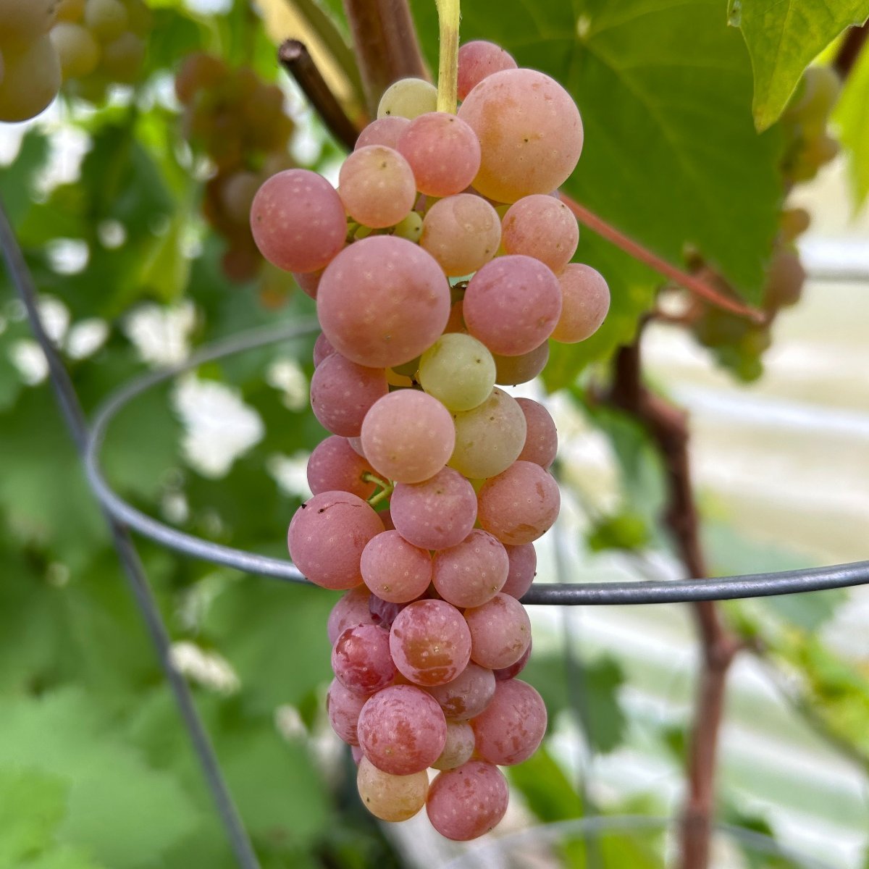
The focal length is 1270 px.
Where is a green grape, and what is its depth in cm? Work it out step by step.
Position in the image: (457, 371)
Edge pixels: (434, 342), (481, 403)
Apparent span = sqrt((481 - 434)^2 + (403 - 342)^2) = 77 px
Physical span: about 1.4 cm
Distance from the camera = focal length * physical span / apparent span = 1270 * 1.4 / 77 = 23.1 cm
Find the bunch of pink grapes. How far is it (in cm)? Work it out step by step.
Position in the image: (434, 425)
Edge pixels: (434, 826), (464, 48)
Apparent span = sqrt((464 - 434)^2 + (826 - 48)^2) = 779 px
Physical span: about 14.1 cm
Distance from the camera = focal length * physical span / apparent span = 1270 * 14.1 / 779 = 23.0 cm
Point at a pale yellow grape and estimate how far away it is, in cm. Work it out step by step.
Position in the image: (488, 436)
Edge pixels: (464, 474), (513, 398)
Apparent span = sqrt((513 - 464)^2 + (474 - 398)^2) = 90 px
Physical span: about 1.7 cm
Distance from the camera = focal length * physical span / apparent span = 1270 * 1.7 / 90 = 24.0 cm
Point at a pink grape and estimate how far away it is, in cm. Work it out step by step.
Position in the image: (383, 301)
Edge pixels: (326, 333), (442, 272)
Apparent span = sqrt((442 - 326)^2 + (333 - 272)^2) = 131 px
Physical span: about 2.2 cm
Distance from the camera = focal length * physical span / apparent span = 1270 * 2.2 / 131 = 21.3 cm
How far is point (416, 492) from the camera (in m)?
0.226
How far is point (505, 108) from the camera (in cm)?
22.8
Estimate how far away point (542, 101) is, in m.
0.226
